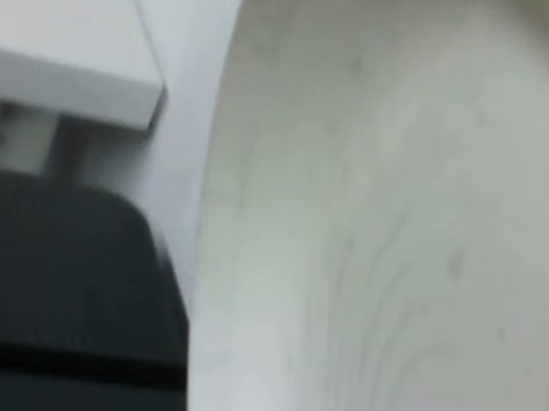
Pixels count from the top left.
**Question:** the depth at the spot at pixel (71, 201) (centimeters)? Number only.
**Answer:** 53.0

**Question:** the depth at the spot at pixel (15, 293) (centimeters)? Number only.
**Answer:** 46.2

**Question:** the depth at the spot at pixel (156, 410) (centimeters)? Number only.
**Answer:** 43.6

